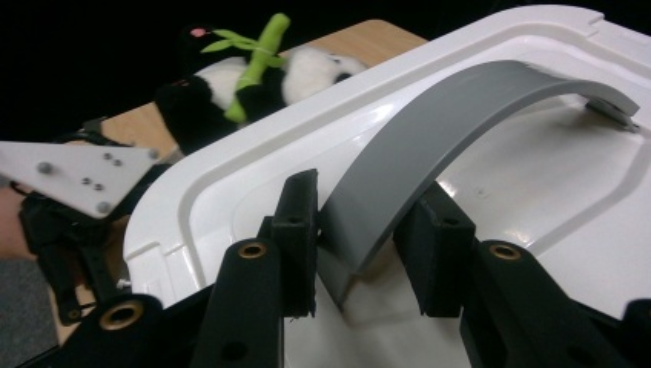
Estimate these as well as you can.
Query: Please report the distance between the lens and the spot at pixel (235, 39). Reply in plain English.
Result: The depth of the spot at pixel (235, 39) is 329 mm.
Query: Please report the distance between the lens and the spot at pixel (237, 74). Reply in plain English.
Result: The depth of the spot at pixel (237, 74) is 323 mm.
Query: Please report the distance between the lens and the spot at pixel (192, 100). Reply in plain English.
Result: The depth of the spot at pixel (192, 100) is 276 mm.
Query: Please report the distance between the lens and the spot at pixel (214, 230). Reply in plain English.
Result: The depth of the spot at pixel (214, 230) is 117 mm.
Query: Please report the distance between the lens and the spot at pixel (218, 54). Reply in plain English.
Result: The depth of the spot at pixel (218, 54) is 340 mm.
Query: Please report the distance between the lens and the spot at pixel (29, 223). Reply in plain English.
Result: The depth of the spot at pixel (29, 223) is 208 mm.
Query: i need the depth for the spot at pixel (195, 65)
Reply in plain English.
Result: The picture puts the spot at pixel (195, 65) at a depth of 343 mm.
